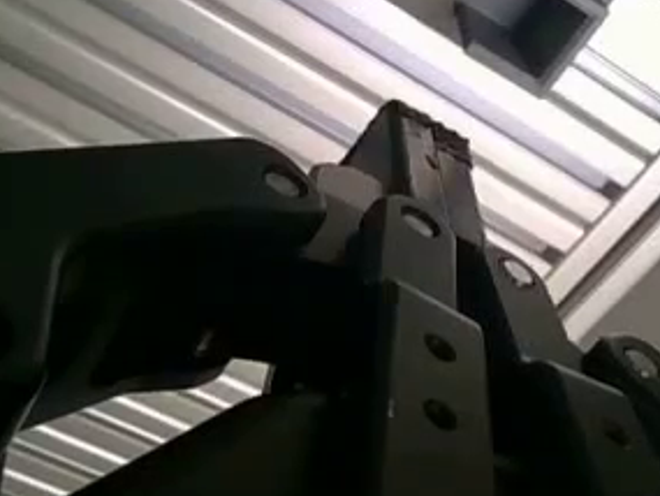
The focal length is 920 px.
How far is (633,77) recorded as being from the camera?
35.1 cm

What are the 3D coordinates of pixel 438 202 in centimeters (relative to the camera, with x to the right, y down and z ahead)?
(1.6, -0.7, 13.0)

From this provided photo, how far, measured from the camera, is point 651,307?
1.480 m

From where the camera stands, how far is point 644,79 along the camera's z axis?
1.152 ft

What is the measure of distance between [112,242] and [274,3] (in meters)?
0.265

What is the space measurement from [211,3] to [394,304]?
27.0cm

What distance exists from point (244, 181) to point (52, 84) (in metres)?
0.283

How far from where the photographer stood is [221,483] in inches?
2.98

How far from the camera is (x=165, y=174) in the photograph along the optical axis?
98 millimetres

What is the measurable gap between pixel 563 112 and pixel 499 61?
6.9 centimetres

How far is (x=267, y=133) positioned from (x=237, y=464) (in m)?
0.300

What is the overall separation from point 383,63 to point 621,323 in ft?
4.119

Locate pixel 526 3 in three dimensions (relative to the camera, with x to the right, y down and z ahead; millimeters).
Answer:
(72, -90, 329)

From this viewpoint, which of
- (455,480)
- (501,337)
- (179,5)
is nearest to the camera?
(455,480)

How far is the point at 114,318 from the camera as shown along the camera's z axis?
0.097m

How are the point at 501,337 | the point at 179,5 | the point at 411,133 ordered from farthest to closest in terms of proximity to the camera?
1. the point at 179,5
2. the point at 411,133
3. the point at 501,337

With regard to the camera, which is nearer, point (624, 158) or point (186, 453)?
point (186, 453)

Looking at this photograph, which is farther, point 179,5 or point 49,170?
point 179,5

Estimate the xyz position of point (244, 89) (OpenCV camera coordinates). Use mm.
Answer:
(-33, -63, 360)

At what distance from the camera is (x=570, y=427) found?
3.49 inches

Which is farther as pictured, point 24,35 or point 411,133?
point 24,35

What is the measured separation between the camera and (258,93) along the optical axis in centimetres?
36.2

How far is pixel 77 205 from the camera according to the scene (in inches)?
3.53
